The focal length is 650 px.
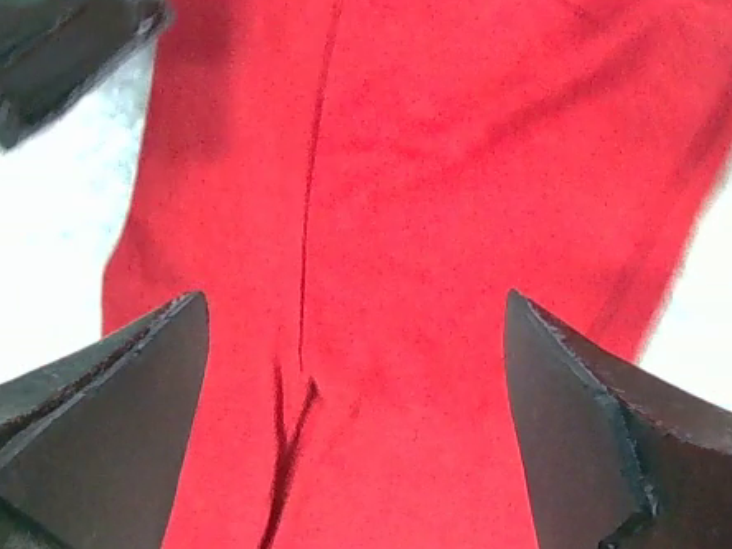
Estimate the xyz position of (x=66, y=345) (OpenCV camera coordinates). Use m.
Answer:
(-0.166, 0.039, 0.364)

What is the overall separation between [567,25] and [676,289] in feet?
0.37

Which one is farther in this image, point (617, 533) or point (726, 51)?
point (726, 51)

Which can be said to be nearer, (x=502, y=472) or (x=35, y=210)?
(x=502, y=472)

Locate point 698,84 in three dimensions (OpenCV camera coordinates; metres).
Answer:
(0.126, -0.072, 0.237)

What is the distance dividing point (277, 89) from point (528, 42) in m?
0.11

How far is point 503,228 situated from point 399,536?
0.16 meters

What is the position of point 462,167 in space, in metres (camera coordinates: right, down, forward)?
(0.041, -0.045, 0.272)

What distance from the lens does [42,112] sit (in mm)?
218

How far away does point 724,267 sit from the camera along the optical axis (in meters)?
0.25

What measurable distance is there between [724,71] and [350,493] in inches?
9.70

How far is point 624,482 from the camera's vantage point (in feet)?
0.25

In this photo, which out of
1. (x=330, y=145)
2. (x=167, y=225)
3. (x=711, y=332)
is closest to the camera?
(x=711, y=332)

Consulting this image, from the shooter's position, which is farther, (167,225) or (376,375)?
(167,225)

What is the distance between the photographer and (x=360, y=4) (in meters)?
0.27

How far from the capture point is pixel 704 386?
259mm

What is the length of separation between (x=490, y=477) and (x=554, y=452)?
0.658 ft

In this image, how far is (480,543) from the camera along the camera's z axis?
0.30 m

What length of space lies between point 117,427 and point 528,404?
0.237 ft

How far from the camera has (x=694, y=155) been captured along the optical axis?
0.24 metres

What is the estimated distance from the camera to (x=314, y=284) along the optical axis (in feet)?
1.01

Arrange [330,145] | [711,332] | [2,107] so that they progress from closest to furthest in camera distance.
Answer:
[2,107]
[711,332]
[330,145]

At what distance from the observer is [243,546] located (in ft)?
1.13
